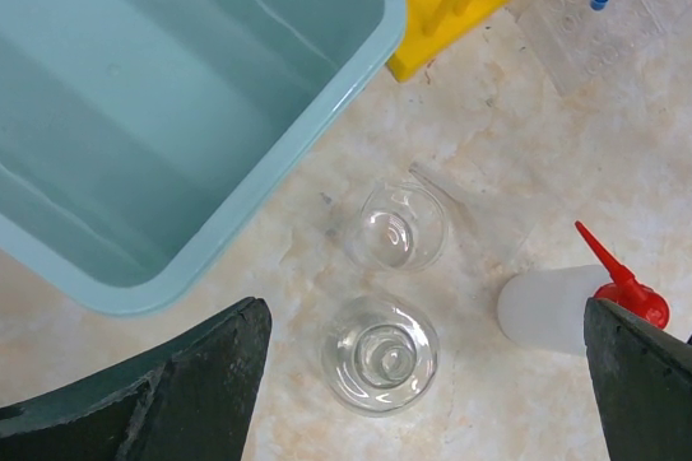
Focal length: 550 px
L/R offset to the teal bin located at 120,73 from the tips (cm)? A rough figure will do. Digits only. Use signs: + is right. -21
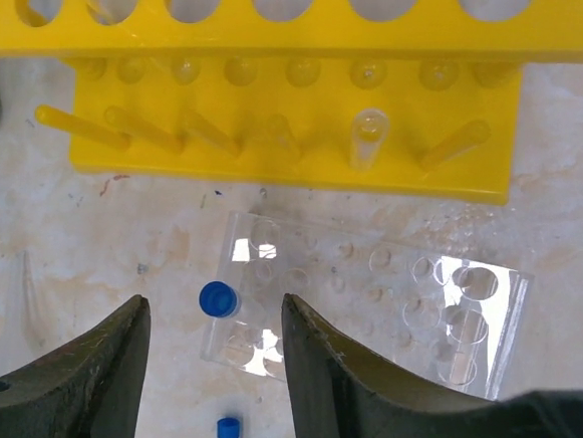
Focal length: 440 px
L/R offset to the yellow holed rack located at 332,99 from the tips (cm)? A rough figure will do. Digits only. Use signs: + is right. 6
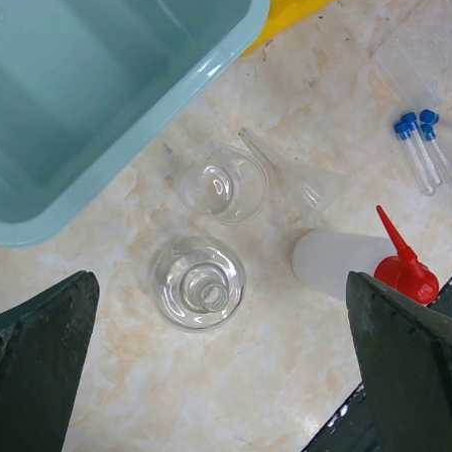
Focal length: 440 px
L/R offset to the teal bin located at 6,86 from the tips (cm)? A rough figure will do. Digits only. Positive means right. -17
